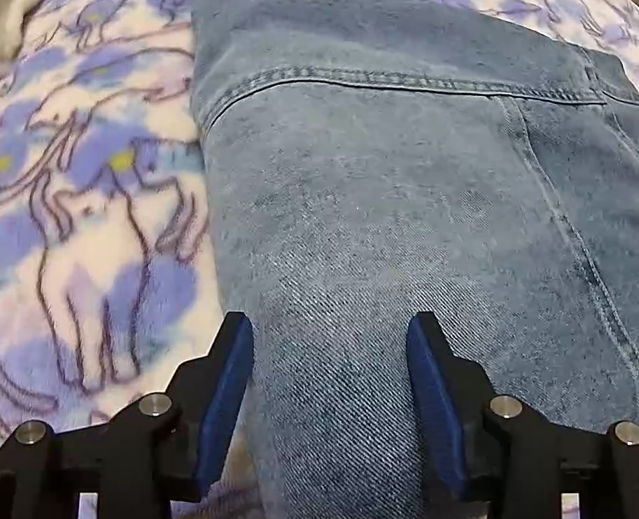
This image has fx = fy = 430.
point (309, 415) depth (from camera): 11.2 cm.
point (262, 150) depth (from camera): 15.8 cm.
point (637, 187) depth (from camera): 19.3 cm.
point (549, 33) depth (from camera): 30.1 cm.
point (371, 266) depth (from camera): 13.6 cm.
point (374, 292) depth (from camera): 13.0 cm.
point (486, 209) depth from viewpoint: 16.5 cm.
